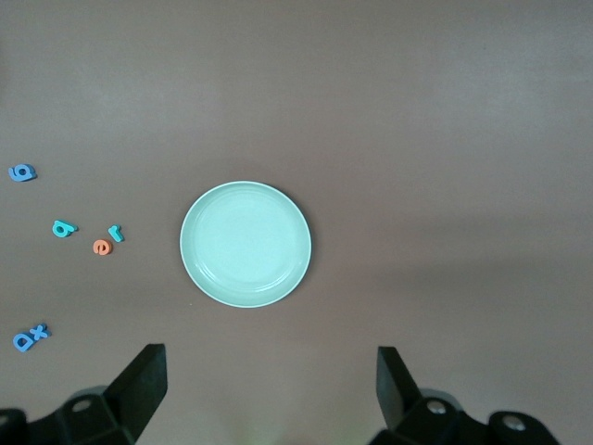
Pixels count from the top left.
For the blue plate at (x=246, y=236), the width is 19.8 centimeters.
